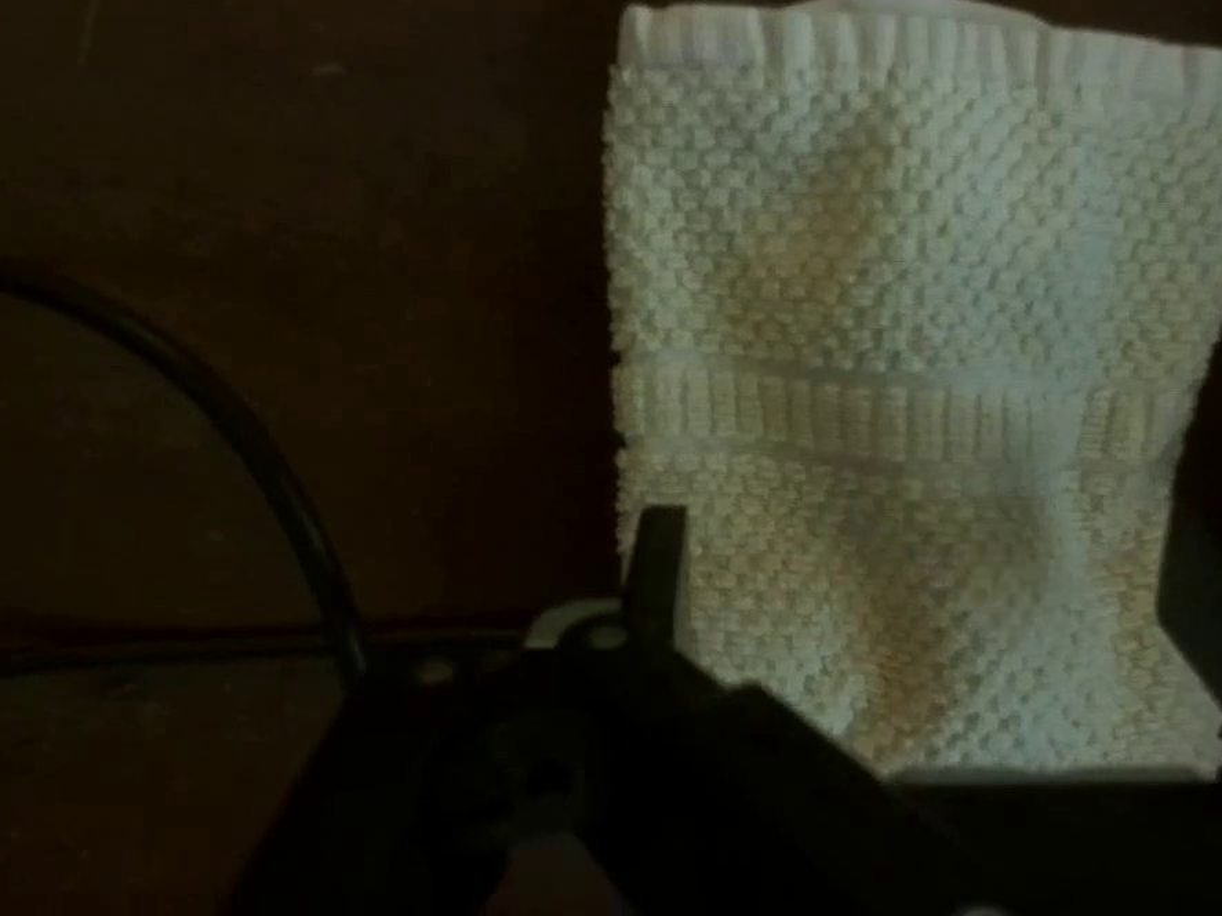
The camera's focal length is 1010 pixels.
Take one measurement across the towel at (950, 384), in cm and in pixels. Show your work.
Physical size ≈ 11.3 cm
Endpoints: (617, 363), (1194, 400)
Apparent size = √((1194 - 617)² + (400 - 363)²) = 578 px
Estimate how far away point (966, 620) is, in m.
0.191
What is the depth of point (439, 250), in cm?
19.3
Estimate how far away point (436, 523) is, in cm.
20.0
